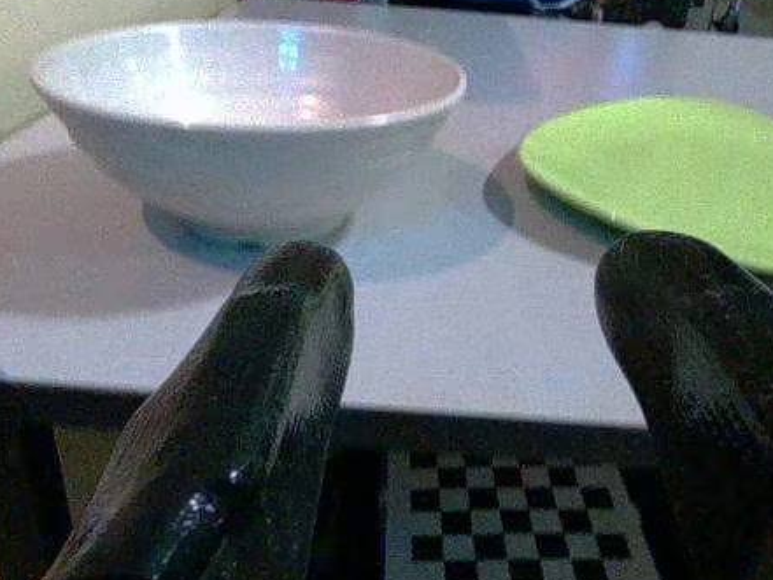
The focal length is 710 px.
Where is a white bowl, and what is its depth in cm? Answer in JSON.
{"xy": [269, 165], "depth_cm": 22.2}
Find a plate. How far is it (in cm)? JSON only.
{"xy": [651, 163], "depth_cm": 40.3}
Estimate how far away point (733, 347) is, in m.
0.070
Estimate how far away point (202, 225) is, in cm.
26.0
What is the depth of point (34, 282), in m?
0.250
